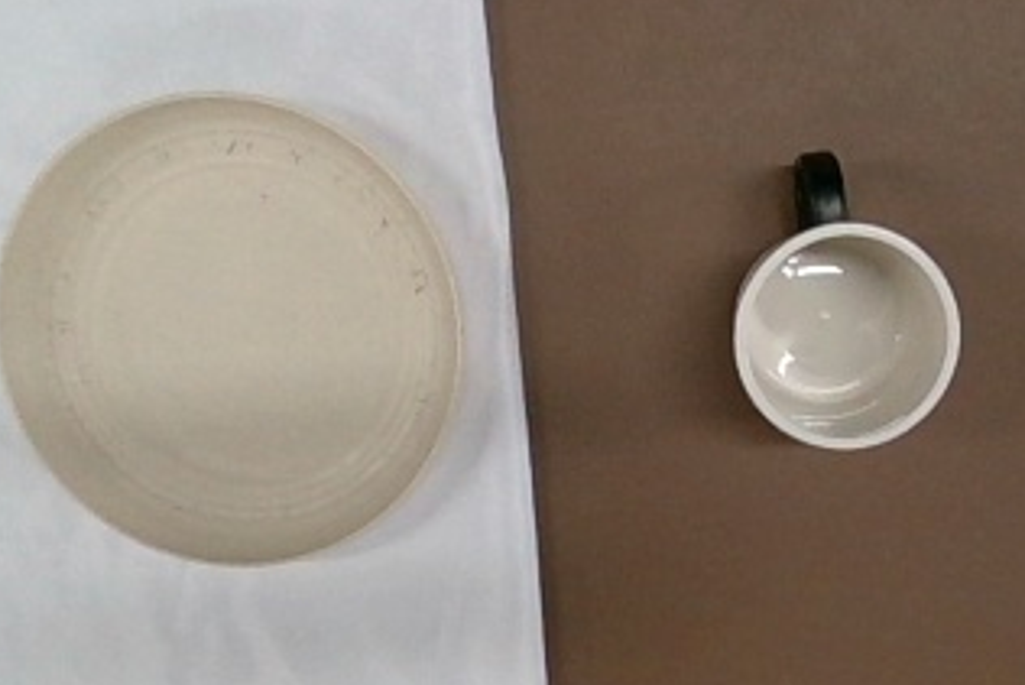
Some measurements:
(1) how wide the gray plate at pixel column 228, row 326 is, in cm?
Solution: 22.5 centimetres
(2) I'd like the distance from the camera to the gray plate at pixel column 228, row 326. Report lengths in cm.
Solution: 60.8 centimetres
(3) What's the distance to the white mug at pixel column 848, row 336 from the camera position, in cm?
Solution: 60.4 centimetres
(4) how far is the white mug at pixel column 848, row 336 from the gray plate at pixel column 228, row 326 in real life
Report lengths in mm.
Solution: 299 millimetres
